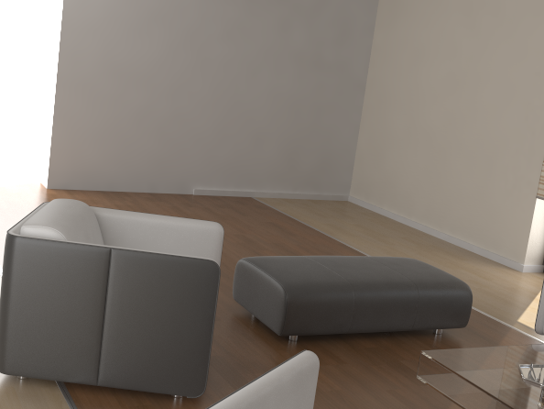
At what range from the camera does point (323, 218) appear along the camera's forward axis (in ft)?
26.2

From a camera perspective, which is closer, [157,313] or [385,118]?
[157,313]

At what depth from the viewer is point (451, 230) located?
7.67 meters

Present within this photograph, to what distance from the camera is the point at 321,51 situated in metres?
8.63

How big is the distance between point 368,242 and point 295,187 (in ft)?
6.04

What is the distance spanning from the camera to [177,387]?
346 cm

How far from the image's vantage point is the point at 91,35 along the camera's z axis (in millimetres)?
7480

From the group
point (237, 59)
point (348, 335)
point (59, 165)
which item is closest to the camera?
point (348, 335)

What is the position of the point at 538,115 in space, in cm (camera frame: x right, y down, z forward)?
(219, -74, 678)

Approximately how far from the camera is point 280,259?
188 inches

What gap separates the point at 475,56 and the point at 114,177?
359 centimetres

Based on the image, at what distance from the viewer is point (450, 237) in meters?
7.66

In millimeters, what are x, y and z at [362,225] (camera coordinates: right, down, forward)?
(872, 199, 7930)

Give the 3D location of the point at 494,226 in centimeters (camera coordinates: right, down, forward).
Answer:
(194, 19, 719)

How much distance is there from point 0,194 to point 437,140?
411 centimetres

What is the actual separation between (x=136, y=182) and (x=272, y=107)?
1639 mm

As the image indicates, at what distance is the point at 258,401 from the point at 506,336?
3318 millimetres

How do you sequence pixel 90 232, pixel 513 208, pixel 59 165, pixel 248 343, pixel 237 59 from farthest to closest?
pixel 237 59 → pixel 59 165 → pixel 513 208 → pixel 248 343 → pixel 90 232

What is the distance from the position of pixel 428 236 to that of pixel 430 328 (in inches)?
122

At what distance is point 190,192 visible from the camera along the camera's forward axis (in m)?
8.30

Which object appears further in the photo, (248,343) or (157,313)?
(248,343)

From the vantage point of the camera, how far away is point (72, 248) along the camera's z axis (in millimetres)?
3327
